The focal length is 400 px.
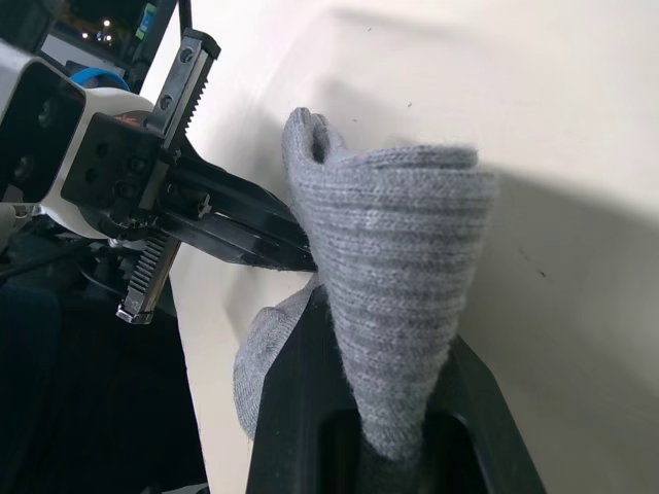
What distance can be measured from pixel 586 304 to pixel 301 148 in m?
0.072

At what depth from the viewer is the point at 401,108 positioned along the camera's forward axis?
0.156m

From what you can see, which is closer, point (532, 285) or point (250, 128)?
point (532, 285)

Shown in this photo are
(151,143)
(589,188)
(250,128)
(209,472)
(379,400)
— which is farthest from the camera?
(250,128)

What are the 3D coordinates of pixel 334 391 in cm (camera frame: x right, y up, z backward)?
(0.1, -2.1, -5.9)

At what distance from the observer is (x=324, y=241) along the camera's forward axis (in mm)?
61

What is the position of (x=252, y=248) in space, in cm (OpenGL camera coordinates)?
(-2.8, -0.1, -15.0)

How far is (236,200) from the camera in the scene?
0.500ft

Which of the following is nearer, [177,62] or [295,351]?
[295,351]

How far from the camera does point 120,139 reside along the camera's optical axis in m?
0.137

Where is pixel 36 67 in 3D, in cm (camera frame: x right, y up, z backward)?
(-7.8, 4.8, -10.6)

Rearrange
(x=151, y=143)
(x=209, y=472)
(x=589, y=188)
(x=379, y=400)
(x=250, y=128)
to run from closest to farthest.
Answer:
(x=379, y=400) < (x=589, y=188) < (x=151, y=143) < (x=209, y=472) < (x=250, y=128)

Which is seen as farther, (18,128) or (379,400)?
(18,128)

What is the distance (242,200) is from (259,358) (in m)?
0.067

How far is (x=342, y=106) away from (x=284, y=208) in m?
0.067

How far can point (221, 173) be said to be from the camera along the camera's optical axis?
15.5 cm

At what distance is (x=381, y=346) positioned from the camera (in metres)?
0.056

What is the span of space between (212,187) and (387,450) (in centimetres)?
12.2

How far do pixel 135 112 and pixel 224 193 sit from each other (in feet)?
0.211

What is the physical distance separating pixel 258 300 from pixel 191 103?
97mm

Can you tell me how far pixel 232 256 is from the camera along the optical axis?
156 millimetres

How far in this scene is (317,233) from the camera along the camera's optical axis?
63mm

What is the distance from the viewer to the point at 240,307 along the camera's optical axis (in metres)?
0.217
